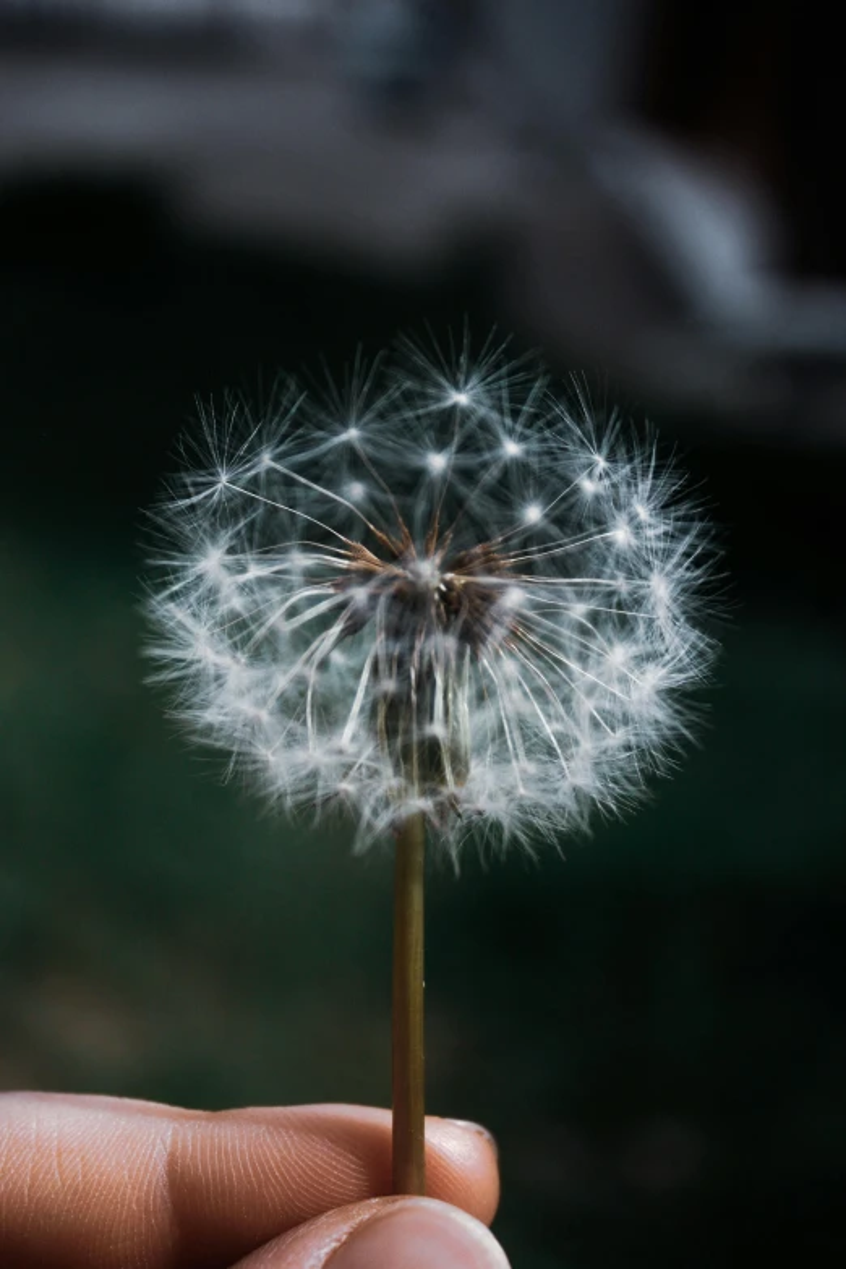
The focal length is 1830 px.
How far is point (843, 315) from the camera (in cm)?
22.1
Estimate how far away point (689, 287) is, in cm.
22.4
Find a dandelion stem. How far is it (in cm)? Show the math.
Position in the image: (409, 1005)
Edge pixels: (409, 817), (409, 1193)
Size in pixels = 1193 - 817 = 376 px
Real size ≈ 3.1 cm
Distance from the camera = focal length * real size / size in pixels = 1830 * 3.1 / 376 = 15.1 cm
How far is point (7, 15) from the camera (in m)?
0.205
